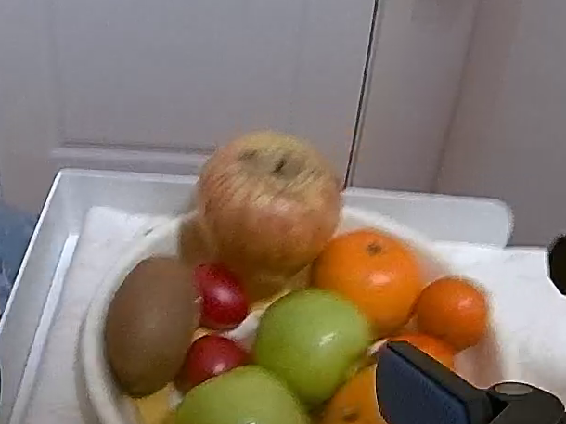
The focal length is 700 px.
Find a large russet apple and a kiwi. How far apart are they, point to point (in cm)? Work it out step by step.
Large russet apple: at (267, 193), depth ≈ 30.8 cm
Kiwi: at (153, 306), depth ≈ 29.8 cm
Difference across the image ≈ 7.0 cm
Depth difference = 30.8 - 29.8 = 1.0 cm
Total distance = sqrt(difference across the image^2 + depth difference^2) = sqrt(7.0^2 + 1.0^2) = 7.1 cm
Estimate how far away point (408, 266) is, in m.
0.328
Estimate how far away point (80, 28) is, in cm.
126.3
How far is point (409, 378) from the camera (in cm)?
12.3
